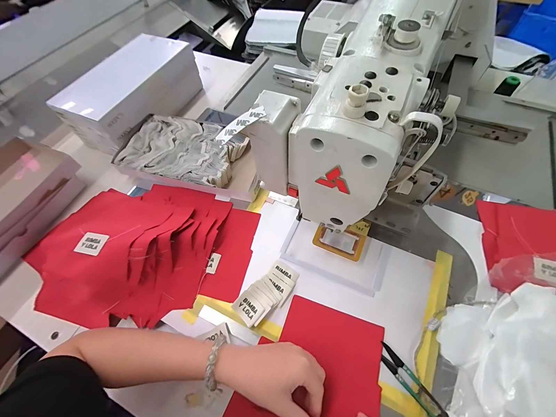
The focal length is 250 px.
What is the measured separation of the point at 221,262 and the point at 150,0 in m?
1.43

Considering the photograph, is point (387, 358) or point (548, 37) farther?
point (548, 37)

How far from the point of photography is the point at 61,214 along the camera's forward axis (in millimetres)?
518

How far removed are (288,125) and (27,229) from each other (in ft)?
1.78

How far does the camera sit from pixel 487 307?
36.6 centimetres

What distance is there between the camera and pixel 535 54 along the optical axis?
1055mm

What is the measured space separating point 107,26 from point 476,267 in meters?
1.45

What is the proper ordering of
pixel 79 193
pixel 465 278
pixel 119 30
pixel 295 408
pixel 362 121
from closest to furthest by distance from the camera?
pixel 362 121, pixel 295 408, pixel 465 278, pixel 79 193, pixel 119 30

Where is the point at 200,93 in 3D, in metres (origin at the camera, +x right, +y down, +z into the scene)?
(-0.221, -0.328, 0.704)

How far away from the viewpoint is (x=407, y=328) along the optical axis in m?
0.36

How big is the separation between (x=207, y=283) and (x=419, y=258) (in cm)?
35.7

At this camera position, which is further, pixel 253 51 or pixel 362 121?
pixel 253 51

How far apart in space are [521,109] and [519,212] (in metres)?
0.31

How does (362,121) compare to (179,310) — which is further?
(179,310)

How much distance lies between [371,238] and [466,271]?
152mm

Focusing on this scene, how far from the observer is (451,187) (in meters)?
0.48

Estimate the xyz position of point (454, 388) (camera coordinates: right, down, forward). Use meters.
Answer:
(0.236, 0.240, 0.328)

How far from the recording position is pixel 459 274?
1.300 feet

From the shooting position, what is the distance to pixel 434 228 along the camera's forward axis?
0.44m

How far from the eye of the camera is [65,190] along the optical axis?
20.19 inches

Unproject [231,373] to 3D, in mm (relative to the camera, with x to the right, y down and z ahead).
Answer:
(-52, 183, 273)

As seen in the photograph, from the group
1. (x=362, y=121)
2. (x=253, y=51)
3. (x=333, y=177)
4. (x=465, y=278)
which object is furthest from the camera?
(x=253, y=51)

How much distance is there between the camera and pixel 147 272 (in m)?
0.39
